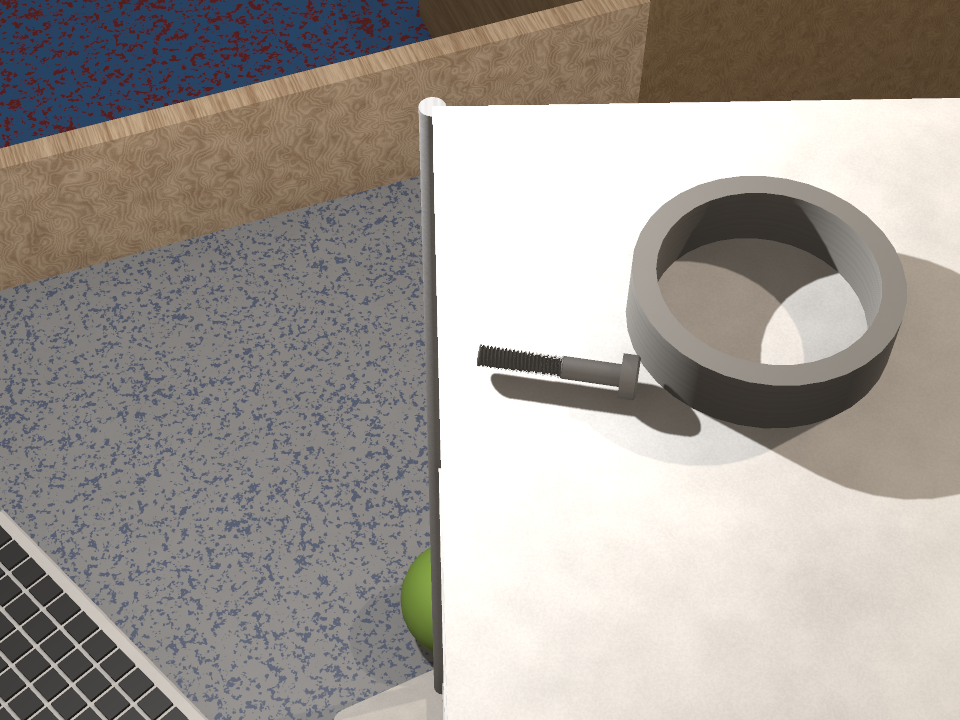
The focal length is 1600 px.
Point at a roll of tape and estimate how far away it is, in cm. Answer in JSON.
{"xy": [784, 223], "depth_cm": 57.4}
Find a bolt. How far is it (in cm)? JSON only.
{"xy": [567, 368], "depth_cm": 53.3}
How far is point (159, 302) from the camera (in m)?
1.221
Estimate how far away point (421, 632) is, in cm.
100.3
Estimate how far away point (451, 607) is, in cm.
49.0
